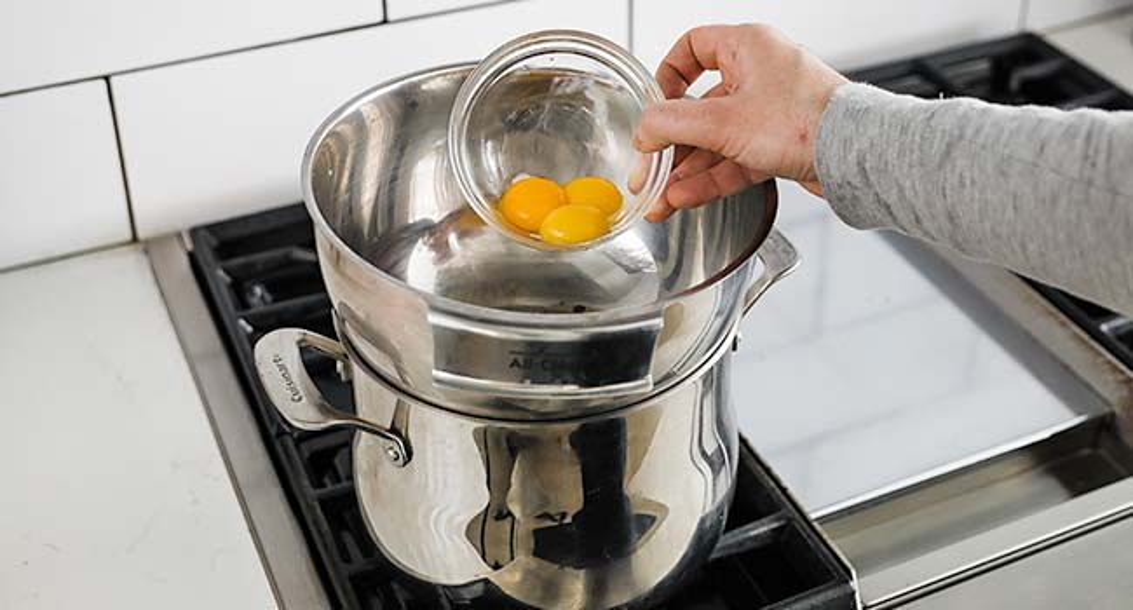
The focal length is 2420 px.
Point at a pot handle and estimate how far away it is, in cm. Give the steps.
Pixel: (305, 391)
Edge pixels: (258, 340), (401, 466)
Size in pixels = sqrt((401 - 258)^2 + (466 - 340)^2) = 191 px
True size: about 9.0 cm
Distance from the camera = focal length * true size / size in pixels = 2420 * 9.0 / 191 = 114.0 cm
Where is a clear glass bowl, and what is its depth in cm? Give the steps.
Pixel: (555, 126)
Edge pixels: (448, 126), (671, 149)
Size in pixels = sqrt((671 - 448)^2 + (149 - 126)^2) = 224 px
True size: about 11.9 cm
Distance from the camera = focal length * true size / size in pixels = 2420 * 11.9 / 224 = 128.6 cm
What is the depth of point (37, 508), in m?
1.249
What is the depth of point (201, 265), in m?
1.408
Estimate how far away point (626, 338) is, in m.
1.061
